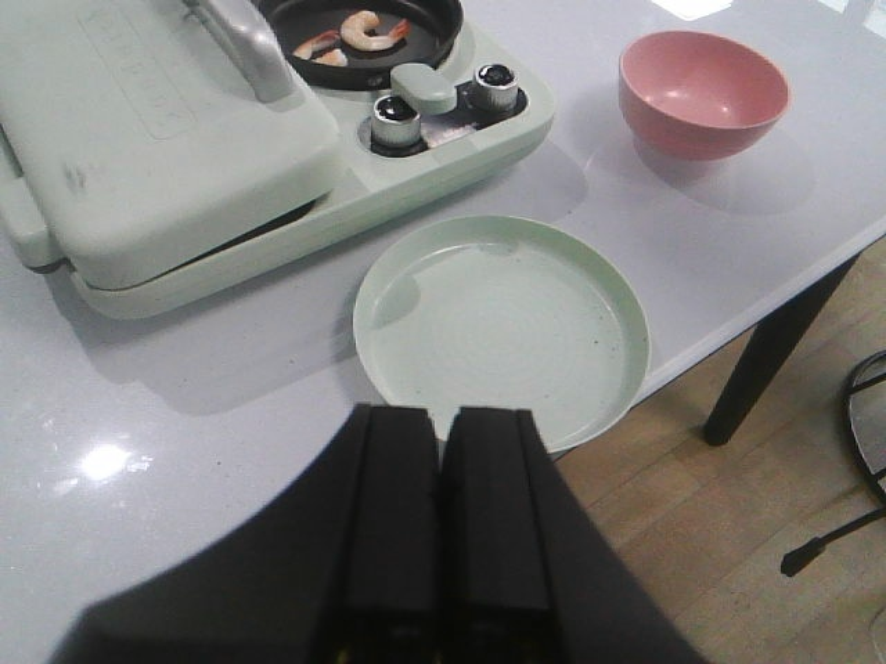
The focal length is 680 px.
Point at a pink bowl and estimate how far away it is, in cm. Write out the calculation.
Pixel: (699, 96)
Edge pixels: (619, 96), (789, 96)
Size in the image = 789 − 619 = 170 px
Physical size ≈ 13.7 cm
Distance from the camera = focal length × physical size ÷ size in the image = 680 × 13.7 ÷ 170 = 54.8 cm
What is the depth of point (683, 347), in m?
0.451
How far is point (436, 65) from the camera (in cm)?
52.4
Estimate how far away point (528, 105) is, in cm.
50.2
